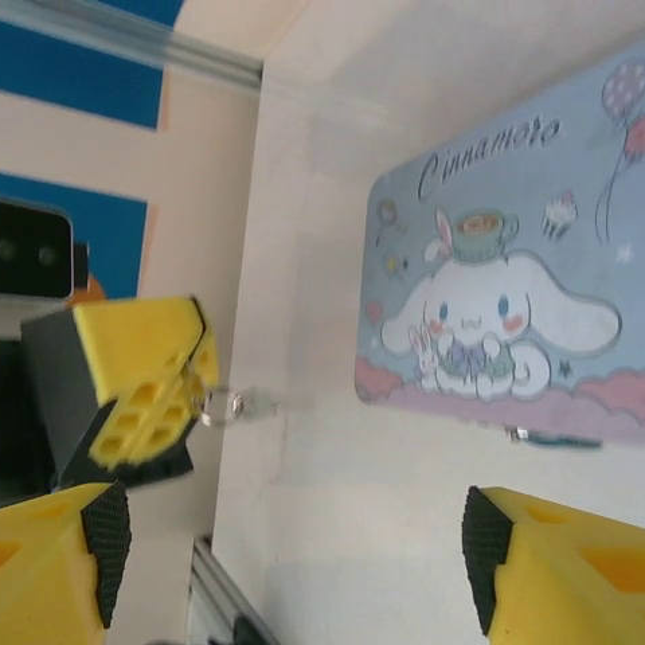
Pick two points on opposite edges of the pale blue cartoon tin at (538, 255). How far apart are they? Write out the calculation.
Real span ≈ 12.6 cm
Opposite edges: (538, 96), (538, 430)
Span in pixels = 430 - 96 = 334 px
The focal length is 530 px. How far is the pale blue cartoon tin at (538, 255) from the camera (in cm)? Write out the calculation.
Distance = focal length · real span / span in pixels = 530 · 12.6 / 334 = 20.0 cm
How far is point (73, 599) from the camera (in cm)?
7.4
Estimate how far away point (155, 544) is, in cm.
76.5
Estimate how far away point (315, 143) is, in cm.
57.2
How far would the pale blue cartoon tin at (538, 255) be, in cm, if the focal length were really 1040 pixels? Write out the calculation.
Distance = focal length · real span / span in pixels = 1040 · 12.6 / 334 = 39.2 cm
